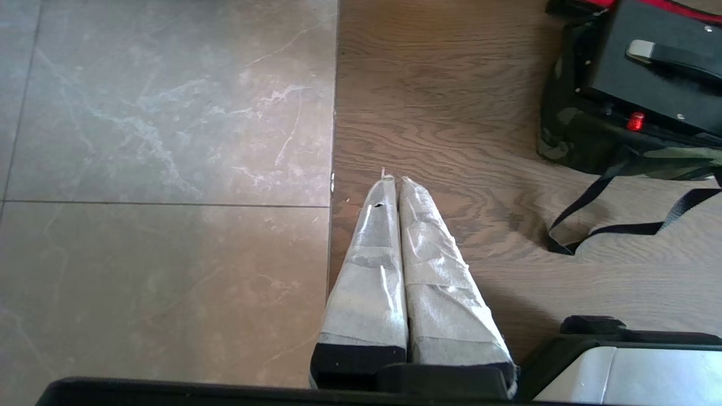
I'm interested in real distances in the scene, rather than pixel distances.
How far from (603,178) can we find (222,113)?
0.67m

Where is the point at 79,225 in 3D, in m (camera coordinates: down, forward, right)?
(0.030, 0.660, -0.509)

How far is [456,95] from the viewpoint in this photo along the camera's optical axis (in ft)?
2.26

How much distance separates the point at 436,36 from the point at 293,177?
389mm

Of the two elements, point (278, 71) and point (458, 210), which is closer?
point (458, 210)

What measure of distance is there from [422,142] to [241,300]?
42.3 cm

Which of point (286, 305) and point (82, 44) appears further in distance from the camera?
point (82, 44)

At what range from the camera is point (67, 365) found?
62.1 cm

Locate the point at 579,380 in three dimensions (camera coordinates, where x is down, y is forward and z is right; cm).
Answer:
(17.2, 36.7, 21.8)

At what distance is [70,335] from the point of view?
0.63 metres

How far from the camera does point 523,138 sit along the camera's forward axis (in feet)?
2.20

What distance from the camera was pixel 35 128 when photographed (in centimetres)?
69.4

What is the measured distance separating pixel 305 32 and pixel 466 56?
0.31 m

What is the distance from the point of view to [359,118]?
683 millimetres

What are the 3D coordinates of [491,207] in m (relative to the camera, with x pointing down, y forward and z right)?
(-0.003, 0.650, 0.227)

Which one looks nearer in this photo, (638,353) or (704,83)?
(638,353)

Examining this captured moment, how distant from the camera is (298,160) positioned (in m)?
0.67

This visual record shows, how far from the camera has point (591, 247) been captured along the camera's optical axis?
63.4cm

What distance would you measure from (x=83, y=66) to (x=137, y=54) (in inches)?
4.22

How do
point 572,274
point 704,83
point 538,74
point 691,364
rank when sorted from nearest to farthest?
point 691,364
point 704,83
point 572,274
point 538,74

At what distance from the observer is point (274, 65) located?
70.6 centimetres

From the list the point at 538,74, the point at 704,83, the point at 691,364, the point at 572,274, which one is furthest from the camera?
the point at 538,74

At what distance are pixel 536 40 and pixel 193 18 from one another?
0.67 m
